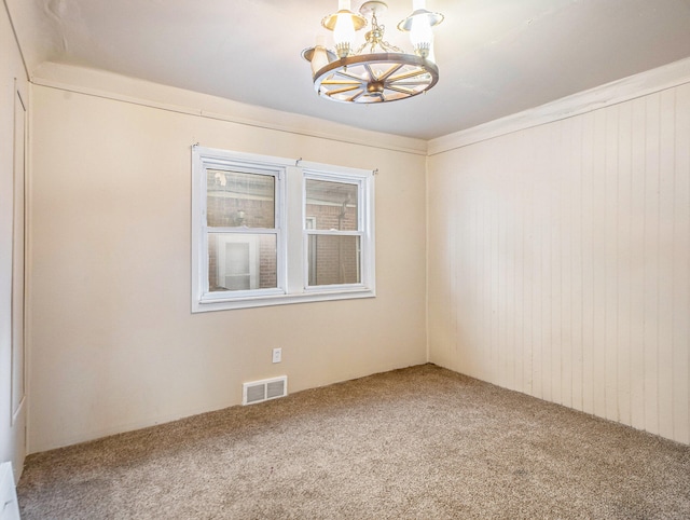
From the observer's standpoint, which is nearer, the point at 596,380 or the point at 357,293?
the point at 596,380

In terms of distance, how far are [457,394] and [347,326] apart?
1144 mm

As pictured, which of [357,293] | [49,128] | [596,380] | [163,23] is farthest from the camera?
[357,293]

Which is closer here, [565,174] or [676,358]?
[676,358]

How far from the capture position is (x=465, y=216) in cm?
389

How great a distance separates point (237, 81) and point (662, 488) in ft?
11.4

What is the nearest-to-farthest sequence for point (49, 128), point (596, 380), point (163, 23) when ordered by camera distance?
point (163, 23), point (49, 128), point (596, 380)

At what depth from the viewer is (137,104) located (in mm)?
2725

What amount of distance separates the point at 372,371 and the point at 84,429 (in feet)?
7.84

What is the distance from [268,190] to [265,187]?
4 centimetres

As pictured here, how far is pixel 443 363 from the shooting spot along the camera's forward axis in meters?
4.13

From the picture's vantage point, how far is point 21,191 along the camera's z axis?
2203mm

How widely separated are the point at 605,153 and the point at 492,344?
1.84 meters

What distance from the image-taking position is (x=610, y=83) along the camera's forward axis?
2717 millimetres

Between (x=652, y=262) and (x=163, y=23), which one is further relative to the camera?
(x=652, y=262)

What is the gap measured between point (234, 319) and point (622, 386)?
9.53 ft

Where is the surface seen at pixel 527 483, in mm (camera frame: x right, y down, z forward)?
(966, 1182, 2061)

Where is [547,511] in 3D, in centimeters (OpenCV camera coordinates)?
(95, 119, 184)

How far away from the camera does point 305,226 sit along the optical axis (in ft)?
11.7

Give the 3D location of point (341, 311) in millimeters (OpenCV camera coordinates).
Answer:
(-36, 487, 3705)

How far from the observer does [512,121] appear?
3396mm

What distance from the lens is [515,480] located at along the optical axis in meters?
2.09

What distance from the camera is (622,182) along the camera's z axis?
274 centimetres
